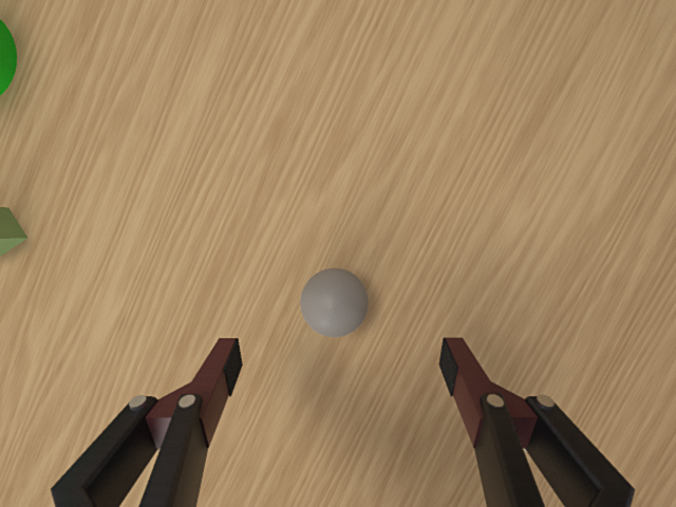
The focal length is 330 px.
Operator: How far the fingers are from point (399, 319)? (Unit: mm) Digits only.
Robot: 87
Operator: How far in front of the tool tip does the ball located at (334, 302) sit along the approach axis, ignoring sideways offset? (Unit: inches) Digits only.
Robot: 1.6
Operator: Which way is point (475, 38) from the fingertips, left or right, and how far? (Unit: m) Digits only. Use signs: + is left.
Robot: -0.081
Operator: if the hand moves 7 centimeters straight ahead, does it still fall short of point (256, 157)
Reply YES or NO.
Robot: YES
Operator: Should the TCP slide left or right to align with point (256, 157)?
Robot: left
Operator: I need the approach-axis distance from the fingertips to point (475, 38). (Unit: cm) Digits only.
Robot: 12.9
